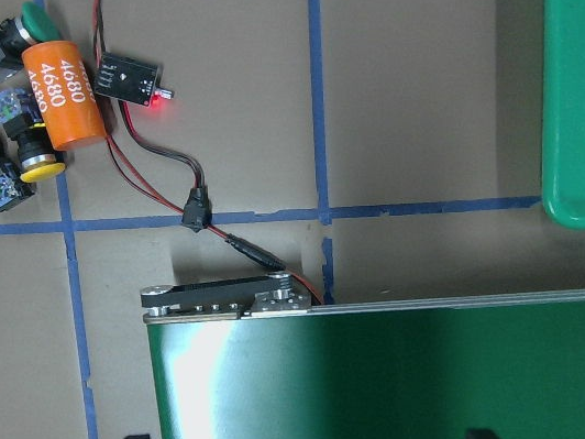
Edge to edge, the orange cylinder at pixel [55, 68] spans 4 centimeters.
Lengthwise, the orange cylinder at pixel [55, 68] comes in at around 9 centimeters.
